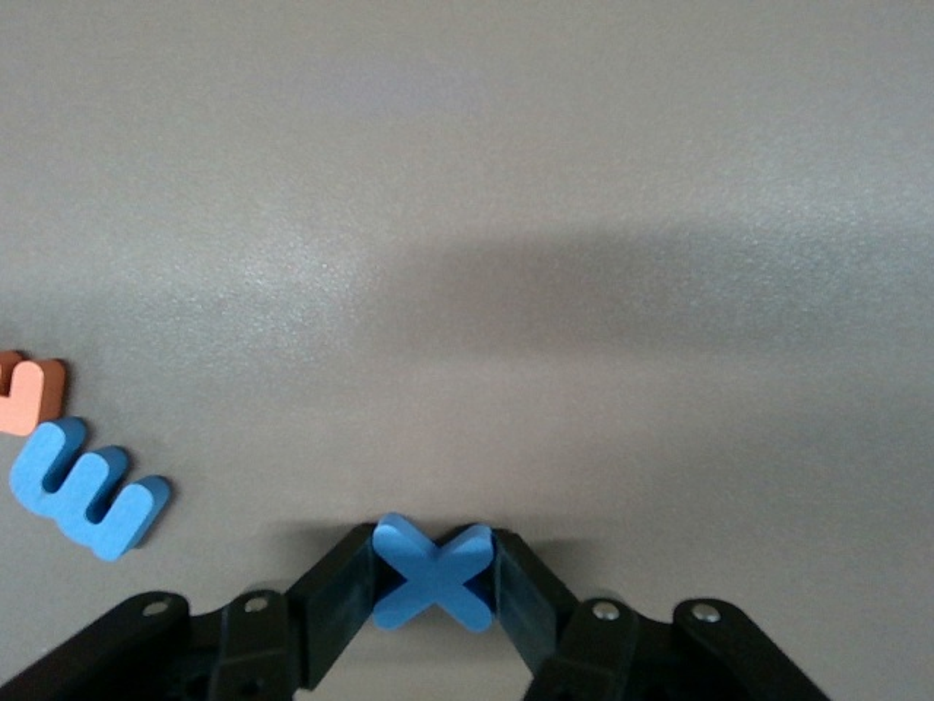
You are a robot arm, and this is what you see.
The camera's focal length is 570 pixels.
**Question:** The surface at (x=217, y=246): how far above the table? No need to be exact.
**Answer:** Approximately 0 inches

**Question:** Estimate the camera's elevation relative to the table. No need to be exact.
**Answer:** Approximately 6 inches

